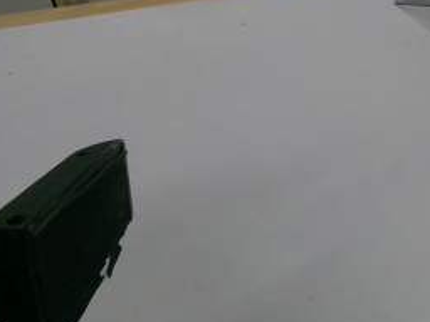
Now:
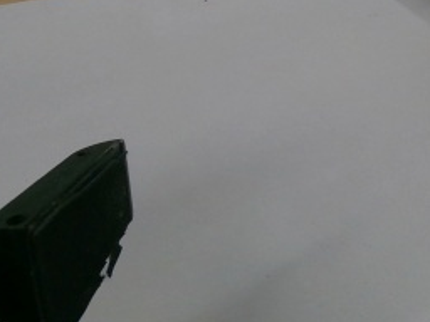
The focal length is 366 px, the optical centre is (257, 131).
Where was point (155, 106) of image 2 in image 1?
[195, 125]
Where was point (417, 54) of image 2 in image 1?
out of view
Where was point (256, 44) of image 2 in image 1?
[292, 68]
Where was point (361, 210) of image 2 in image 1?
[401, 238]
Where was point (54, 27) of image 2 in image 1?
[99, 44]
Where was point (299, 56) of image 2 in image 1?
[335, 81]
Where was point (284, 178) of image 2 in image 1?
[323, 202]
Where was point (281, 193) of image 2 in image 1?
[320, 217]
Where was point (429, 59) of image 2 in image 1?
out of view
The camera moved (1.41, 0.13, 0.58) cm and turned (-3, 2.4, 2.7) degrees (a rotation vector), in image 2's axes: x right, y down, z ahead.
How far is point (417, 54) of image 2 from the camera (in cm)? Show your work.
Match in image 1: out of view, so can't triangulate
Depth by eye ≈ 27.7 cm
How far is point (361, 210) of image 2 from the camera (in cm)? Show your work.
Match in image 1: (401, 238)
Lens distortion: small
Corrected for the turn = (401, 238) rotated by (3, -2.4, -2.7) degrees = (386, 210)
Shift in x = 386 − 361 = 25 px
Pixels from centre = 386 − 257 = 129 px
Depth = (focal length × move right − pixels from centre × move ahead) / shift = (366 × 1.41 − 129 × 0.58) / 25 = (516.06 − 74.82) / 25 = 441.24 / 25 = 17.6 cm
